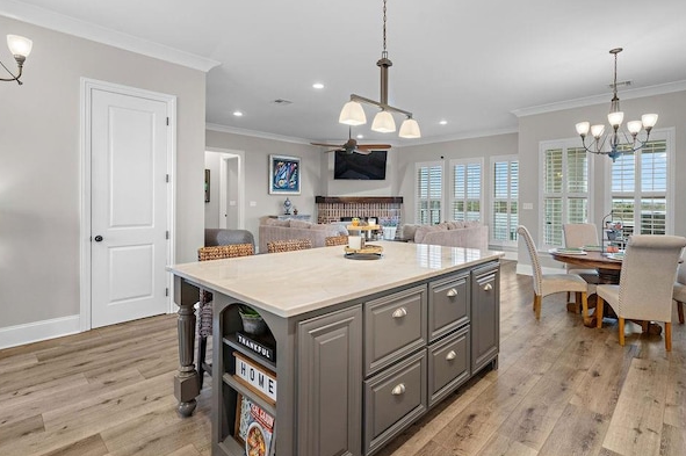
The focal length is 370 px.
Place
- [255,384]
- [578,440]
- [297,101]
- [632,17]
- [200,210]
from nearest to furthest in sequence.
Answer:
[255,384] → [578,440] → [632,17] → [200,210] → [297,101]

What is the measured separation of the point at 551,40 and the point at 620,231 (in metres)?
2.34

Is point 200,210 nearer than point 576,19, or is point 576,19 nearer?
point 576,19

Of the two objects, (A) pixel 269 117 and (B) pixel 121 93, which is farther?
(A) pixel 269 117

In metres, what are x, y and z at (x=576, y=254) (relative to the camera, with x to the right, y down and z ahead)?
(2.43, 0.28, 3.78)

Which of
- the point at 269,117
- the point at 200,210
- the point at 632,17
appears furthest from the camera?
the point at 269,117

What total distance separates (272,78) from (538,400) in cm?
452

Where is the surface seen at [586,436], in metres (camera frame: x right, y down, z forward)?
(1.29, 1.10, 1.93)

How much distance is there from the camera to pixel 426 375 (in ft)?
6.54

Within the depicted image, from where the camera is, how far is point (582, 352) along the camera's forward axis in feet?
9.94

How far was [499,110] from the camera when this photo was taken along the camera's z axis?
6.37 m

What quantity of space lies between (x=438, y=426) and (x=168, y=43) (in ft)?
13.5

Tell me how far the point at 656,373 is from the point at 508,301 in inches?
76.3

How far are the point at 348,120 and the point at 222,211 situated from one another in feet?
25.2

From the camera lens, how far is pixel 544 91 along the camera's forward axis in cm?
520

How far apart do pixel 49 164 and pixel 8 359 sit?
1627 millimetres

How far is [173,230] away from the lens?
13.2 feet

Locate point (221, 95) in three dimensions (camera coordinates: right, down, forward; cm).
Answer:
(-186, -203, 564)

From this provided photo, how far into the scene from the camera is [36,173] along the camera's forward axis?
323cm

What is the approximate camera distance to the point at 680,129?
15.7 ft

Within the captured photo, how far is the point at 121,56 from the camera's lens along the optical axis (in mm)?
3628

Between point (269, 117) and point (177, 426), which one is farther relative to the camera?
point (269, 117)

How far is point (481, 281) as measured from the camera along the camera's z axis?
246 cm
